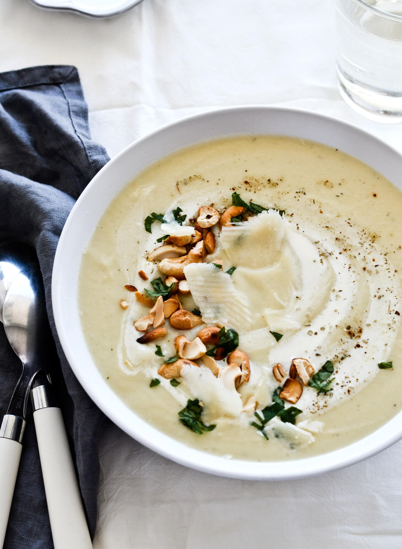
In the real world, how wide is the shaved parmesan cheese near (218,297)? [mm] Reply in plain English.
Best guess: 23 millimetres.

Any idea how wide the cashew half near (181,262) is? [mm] Reply in plain English.
Approximately 11 millimetres.

how long the cashew half near (181,262) in real life
[mm] Reply in plain English.
Somewhere around 24 millimetres.

What is the true length of the shaved parmesan cheese near (218,297), not its size in pixels? [mm] Reply in plain English.
I make the shaved parmesan cheese near (218,297) about 47 millimetres.

